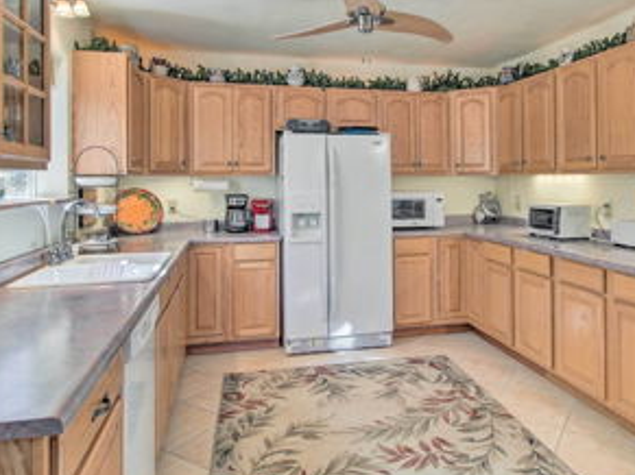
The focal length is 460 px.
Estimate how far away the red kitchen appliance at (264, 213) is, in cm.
383.2
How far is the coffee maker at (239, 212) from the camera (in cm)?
380.7
